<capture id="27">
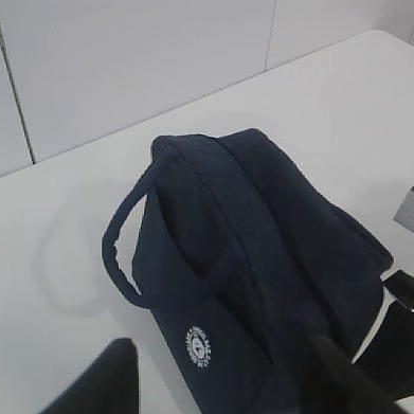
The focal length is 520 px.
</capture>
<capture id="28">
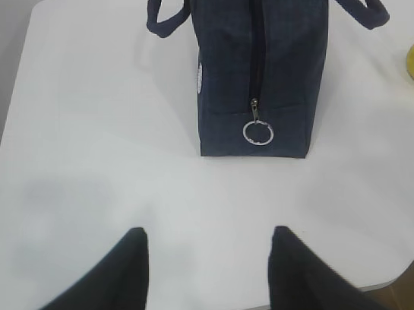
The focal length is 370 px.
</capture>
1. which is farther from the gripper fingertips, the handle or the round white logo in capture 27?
The round white logo
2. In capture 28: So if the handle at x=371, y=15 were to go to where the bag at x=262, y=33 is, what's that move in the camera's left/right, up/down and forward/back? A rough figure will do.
Left 10 cm, down 2 cm, back 3 cm
